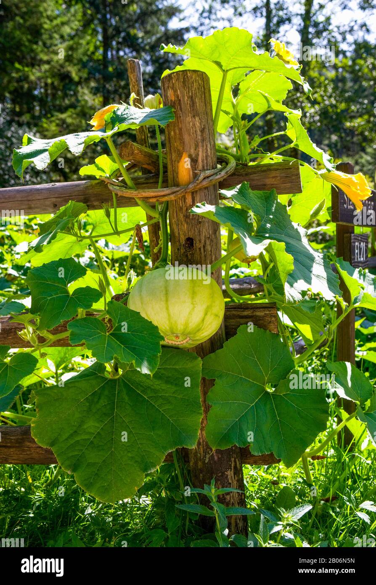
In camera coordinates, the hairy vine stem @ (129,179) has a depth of 1.8 m.
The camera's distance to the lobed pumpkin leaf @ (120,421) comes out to 1.7 m.
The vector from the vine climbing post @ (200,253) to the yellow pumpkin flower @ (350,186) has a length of 0.4 m.
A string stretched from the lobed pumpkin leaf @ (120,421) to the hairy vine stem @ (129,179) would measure 0.6 m.
